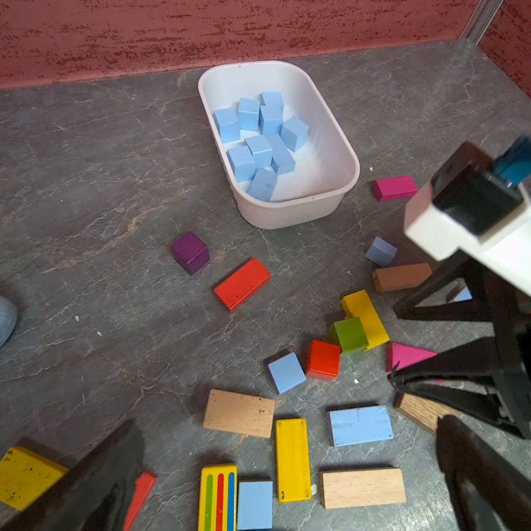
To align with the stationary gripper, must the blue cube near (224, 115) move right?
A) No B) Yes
B

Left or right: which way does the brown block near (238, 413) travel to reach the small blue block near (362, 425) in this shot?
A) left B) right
B

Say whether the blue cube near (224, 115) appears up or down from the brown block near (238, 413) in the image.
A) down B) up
B

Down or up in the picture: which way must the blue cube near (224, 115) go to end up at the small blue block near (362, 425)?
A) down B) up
A

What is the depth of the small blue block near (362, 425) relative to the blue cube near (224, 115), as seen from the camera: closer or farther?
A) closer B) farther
A

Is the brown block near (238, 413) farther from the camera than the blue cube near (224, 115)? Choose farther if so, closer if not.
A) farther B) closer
B

